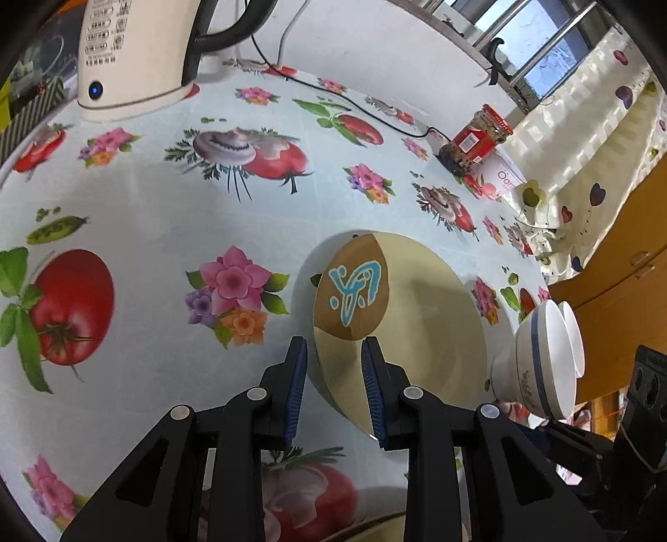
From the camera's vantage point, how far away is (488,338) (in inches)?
8.55

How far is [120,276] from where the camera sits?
104 mm

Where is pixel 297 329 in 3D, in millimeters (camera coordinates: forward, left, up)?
(140, 19, -27)

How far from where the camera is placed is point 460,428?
0.06 meters

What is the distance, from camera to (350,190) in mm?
215

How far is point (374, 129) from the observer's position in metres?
0.31

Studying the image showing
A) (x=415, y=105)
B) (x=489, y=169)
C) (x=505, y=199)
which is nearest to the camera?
(x=489, y=169)

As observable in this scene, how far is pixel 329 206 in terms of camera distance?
0.19 metres

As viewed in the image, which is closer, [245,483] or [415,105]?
[245,483]

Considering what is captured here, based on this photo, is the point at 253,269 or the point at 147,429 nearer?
the point at 147,429

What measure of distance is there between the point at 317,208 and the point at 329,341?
10.3 centimetres

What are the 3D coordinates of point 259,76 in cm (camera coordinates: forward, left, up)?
(26.6, 10.2, 28.7)

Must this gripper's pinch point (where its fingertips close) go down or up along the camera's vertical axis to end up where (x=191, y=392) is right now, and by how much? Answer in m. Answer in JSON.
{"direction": "down", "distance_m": 0.018}

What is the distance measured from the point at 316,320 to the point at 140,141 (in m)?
0.20

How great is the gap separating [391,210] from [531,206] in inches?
20.99

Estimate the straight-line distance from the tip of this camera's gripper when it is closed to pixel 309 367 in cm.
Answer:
1.8

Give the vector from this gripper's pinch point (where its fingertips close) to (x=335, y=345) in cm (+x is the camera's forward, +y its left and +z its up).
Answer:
(0.2, -0.2, 0.1)

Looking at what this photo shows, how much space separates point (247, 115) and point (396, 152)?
19.3 centimetres

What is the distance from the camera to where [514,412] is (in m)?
0.19

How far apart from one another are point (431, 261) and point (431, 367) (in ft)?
0.27

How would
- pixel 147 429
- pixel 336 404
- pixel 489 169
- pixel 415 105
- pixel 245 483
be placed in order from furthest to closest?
pixel 415 105
pixel 489 169
pixel 336 404
pixel 147 429
pixel 245 483

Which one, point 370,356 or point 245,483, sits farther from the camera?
point 370,356

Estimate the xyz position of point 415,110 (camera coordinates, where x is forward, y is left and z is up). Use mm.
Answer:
(447, -182, 368)

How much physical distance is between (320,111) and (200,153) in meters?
0.18

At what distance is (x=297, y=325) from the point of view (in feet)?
0.46

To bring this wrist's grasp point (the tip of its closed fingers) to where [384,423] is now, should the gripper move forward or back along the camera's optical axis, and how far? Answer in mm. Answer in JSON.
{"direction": "back", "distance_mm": 62}

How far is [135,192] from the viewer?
12.6 cm
